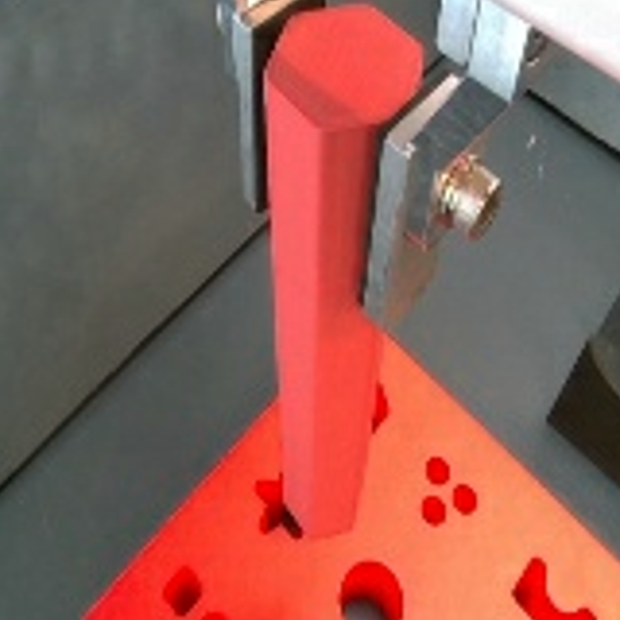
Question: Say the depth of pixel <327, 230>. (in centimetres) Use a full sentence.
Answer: In this image, the depth of pixel <327, 230> is roughly 13.3 centimetres.

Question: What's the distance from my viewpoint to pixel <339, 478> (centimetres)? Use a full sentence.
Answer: Pixel <339, 478> has a depth from the camera of 21.4 centimetres.

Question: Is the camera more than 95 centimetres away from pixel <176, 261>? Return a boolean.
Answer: False

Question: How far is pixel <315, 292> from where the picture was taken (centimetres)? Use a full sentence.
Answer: The depth of pixel <315, 292> is 14.6 centimetres.

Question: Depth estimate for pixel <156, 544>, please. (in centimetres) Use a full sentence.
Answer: Pixel <156, 544> appears at a camera distance of 34.3 centimetres.

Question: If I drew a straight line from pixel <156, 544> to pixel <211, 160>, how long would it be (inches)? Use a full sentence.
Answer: The straight-line distance between pixel <156, 544> and pixel <211, 160> is 9.5 inches.

